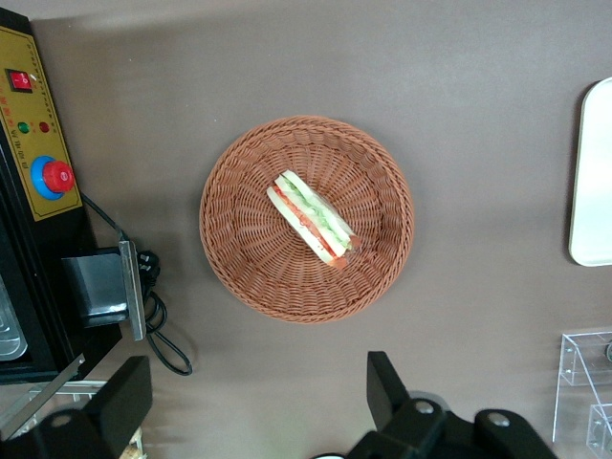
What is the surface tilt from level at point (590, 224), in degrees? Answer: 3 deg
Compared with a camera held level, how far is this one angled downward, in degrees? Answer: 73 deg
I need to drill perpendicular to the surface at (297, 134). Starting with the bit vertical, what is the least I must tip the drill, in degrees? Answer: 61 deg
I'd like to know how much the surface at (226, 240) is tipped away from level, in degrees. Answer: 59 deg
